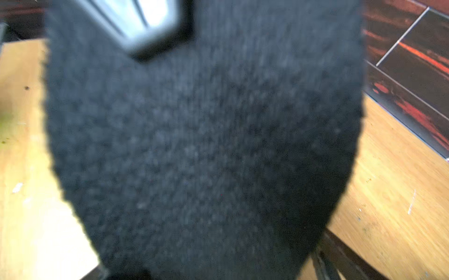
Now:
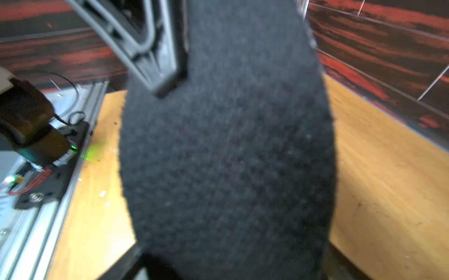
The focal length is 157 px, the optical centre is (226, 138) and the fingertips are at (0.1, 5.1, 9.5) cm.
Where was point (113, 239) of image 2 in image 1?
[42, 245]
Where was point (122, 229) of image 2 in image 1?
[57, 231]
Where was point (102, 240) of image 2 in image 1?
[23, 249]
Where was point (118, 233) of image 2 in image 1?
[48, 236]
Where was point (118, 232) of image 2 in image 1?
[47, 235]
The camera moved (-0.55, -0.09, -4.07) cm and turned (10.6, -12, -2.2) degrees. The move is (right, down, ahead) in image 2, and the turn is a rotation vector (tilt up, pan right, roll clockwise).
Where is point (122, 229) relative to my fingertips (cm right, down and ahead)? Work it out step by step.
Same point in image 1: (57, 231)
Lens distortion: small
Corrected for the turn = (57, 231) rotated by (-10.6, 12, 2.2) degrees = (98, 247)
Disparity in x = 98 - 122 = -24 px
Pixels from centre = 98 - 226 = -128 px
Depth = (focal length · move right - pixels from centre · move ahead) / disparity = (157 · (-0.55) - (-128) · (-4.07)) / (-24) = (-86.35 - 520.96) / (-24) = -607.31 / (-24) = 25.3 cm
Right of the camera ≈ -16.7 cm
Down from the camera ≈ 13.6 cm
From the fingertips = (right, down, depth) - fingertips = (-16.7, 13.6, 25.3) - (0.1, 5.1, 9.5) = (-16.8, 8.5, 15.8) cm
Between the fingers? no
